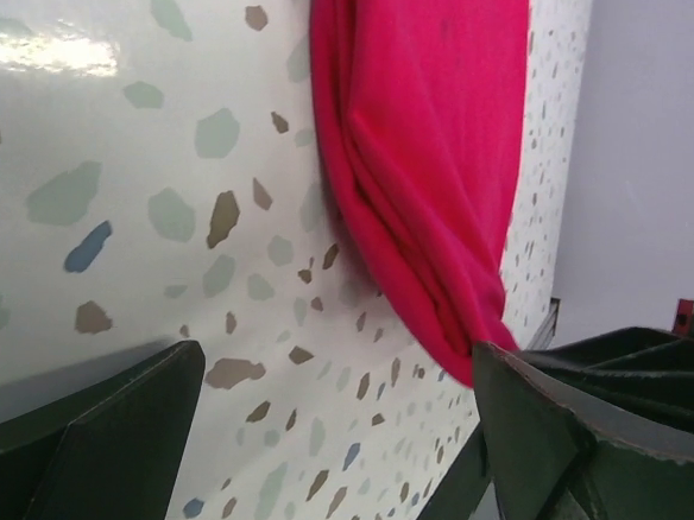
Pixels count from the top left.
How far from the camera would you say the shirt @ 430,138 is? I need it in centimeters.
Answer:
20 centimeters from the camera.
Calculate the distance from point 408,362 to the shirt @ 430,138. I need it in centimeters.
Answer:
My estimate is 16 centimeters.
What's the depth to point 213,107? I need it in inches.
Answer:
That's 6 inches.
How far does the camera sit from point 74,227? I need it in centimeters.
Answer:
Roughly 12 centimeters from the viewpoint.
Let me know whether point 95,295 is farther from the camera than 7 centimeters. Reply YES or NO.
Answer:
YES
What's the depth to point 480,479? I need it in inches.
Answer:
Its depth is about 21 inches.
